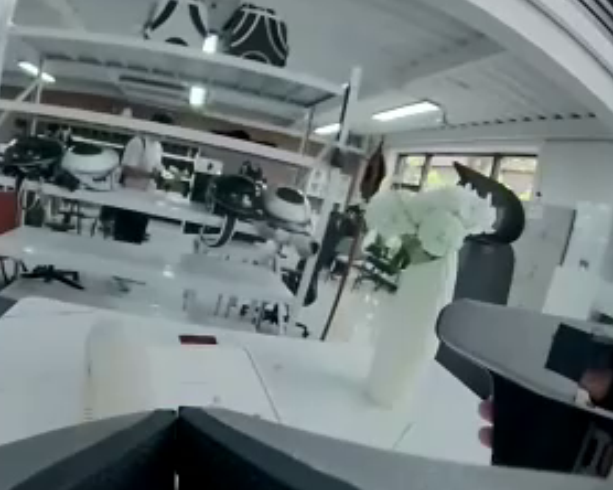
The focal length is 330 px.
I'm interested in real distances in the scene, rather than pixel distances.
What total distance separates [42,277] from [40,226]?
1.453 feet

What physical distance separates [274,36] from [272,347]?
1.74 metres

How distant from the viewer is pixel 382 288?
516.0 centimetres

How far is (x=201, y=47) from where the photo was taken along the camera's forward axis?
1.57m

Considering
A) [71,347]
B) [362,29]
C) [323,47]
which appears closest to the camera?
[71,347]

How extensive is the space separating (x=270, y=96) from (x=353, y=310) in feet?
8.72

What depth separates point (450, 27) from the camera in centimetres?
254.6

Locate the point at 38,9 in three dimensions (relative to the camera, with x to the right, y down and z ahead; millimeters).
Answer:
(-2608, -2621, 2263)

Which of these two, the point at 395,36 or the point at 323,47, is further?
the point at 323,47

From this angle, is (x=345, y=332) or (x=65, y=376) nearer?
(x=65, y=376)

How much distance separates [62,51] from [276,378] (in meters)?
2.22

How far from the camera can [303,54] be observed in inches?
141.48

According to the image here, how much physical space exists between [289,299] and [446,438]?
1.58m

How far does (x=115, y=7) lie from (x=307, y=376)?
3.96 metres

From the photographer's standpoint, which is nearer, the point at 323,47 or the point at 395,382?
the point at 395,382

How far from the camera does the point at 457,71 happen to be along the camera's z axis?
9.612 feet

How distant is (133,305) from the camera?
2.39 m

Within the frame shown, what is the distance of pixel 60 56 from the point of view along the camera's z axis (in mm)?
1547

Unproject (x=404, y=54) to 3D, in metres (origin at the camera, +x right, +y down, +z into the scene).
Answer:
(1.072, -1.839, 3.188)

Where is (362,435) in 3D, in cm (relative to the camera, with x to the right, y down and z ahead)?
(7.4, 21.0, 36.3)

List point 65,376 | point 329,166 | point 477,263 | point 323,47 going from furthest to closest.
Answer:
point 323,47 → point 329,166 → point 477,263 → point 65,376

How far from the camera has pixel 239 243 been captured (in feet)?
8.29

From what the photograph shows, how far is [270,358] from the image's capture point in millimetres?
462
